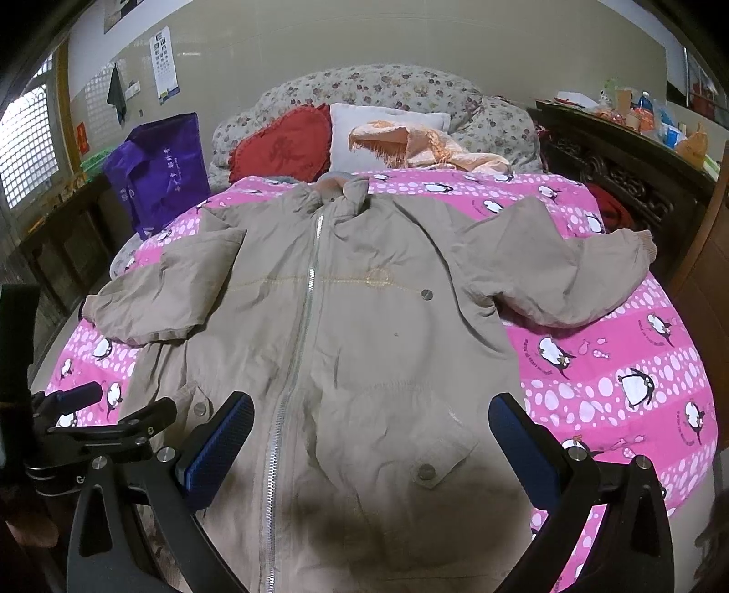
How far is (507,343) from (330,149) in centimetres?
83.4

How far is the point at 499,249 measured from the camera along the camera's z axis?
1.098ft

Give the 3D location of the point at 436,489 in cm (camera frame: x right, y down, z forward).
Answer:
(5.2, 13.9, 18.4)

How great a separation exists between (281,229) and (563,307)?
0.395m

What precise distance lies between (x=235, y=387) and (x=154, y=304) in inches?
8.45

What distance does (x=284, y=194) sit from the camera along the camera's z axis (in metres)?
0.445

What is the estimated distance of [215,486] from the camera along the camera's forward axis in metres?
0.066

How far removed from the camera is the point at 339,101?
79.8cm

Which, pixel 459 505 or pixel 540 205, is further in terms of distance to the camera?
pixel 540 205

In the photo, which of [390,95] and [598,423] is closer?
[598,423]

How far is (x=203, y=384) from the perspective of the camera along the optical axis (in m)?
0.259

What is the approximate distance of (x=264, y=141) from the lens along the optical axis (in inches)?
31.10

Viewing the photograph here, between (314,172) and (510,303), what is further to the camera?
(314,172)

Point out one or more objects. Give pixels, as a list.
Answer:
- lattice window (25, 146)
- wall chart (163, 64)

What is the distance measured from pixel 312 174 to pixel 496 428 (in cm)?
92.7

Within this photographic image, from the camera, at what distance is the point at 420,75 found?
0.727 meters

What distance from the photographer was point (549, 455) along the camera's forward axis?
0.201 feet

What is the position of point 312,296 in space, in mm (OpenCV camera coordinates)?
(-70, -19, 338)
